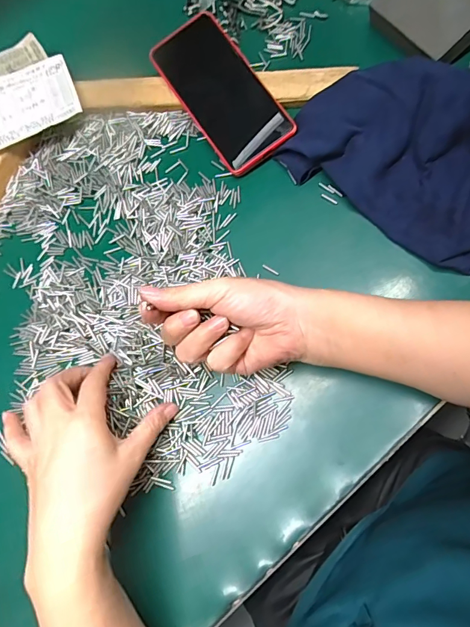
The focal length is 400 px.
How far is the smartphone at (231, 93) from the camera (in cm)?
40.2
